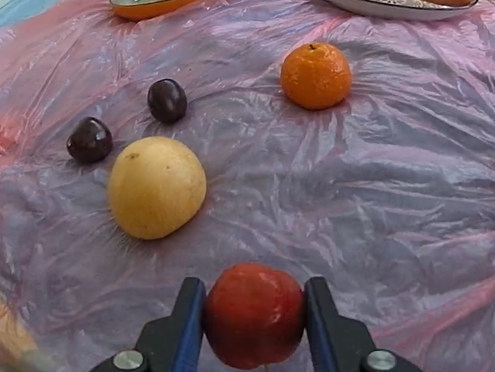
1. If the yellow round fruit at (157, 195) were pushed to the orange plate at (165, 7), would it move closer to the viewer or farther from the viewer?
Farther
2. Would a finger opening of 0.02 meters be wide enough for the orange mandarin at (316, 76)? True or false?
False
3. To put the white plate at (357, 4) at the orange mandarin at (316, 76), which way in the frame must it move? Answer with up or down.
Down
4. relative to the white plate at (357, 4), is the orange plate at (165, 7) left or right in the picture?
Left
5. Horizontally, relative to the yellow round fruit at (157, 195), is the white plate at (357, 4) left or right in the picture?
Right
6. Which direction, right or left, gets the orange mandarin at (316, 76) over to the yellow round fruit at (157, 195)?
Left
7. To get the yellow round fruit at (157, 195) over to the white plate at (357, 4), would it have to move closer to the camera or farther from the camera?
Farther
